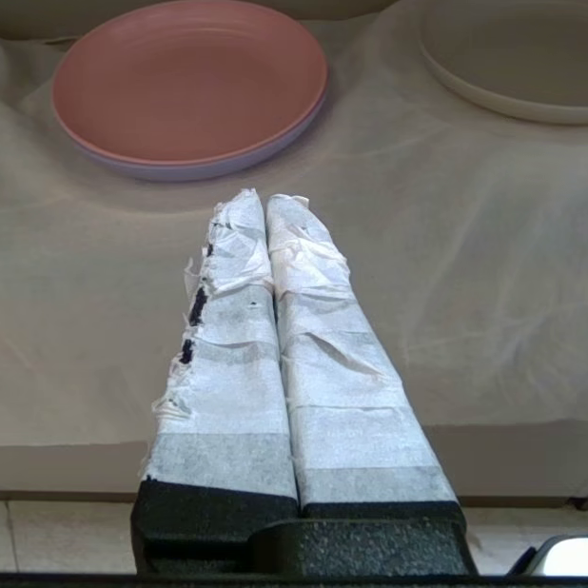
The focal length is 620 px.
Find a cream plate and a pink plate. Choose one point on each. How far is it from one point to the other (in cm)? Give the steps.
Cream plate: at (563, 41), depth ≈ 48.4 cm
Pink plate: at (190, 81), depth ≈ 47.3 cm
Offset across the image ≈ 29.6 cm
Depth offset = 48.4 - 47.3 = 1.1 cm
Distance = √(offset across the image² + depth offset²) = √(29.6² + 1.1²) = 29.6 cm
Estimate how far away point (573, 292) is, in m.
0.412
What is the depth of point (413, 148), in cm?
40.8
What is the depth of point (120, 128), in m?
0.434
